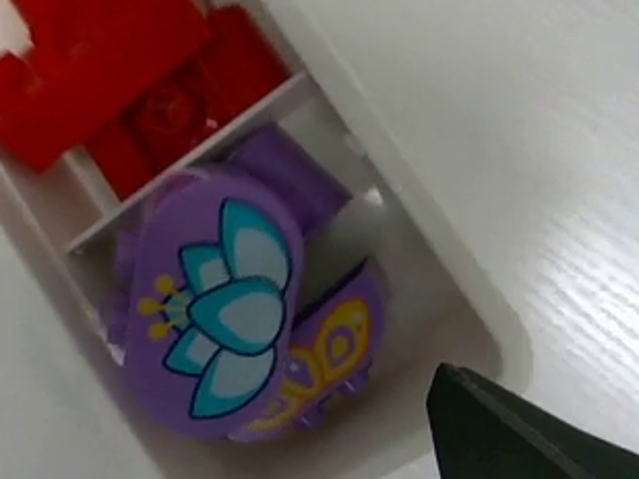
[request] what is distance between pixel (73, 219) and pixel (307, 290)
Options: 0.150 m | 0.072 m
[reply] 0.072 m
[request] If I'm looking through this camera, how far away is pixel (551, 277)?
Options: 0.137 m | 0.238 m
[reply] 0.238 m
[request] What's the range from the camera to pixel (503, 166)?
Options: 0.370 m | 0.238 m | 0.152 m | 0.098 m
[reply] 0.238 m
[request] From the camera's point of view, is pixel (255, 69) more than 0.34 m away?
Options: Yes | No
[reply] No
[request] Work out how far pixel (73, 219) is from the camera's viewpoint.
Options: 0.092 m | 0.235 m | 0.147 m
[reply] 0.235 m
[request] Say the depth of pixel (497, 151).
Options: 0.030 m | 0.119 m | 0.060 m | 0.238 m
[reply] 0.238 m
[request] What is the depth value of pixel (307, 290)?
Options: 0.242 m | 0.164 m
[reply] 0.242 m
